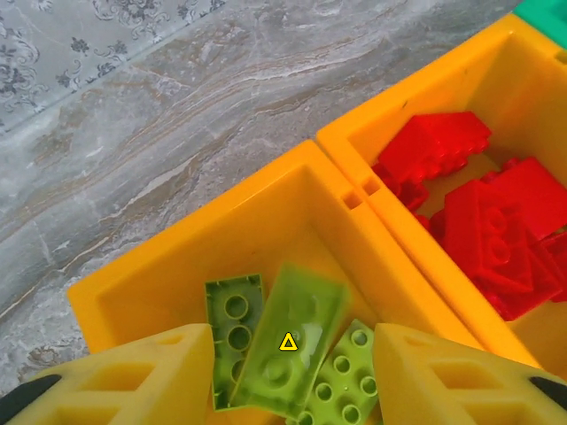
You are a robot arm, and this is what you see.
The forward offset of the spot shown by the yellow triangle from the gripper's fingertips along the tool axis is 6.0 centimeters.
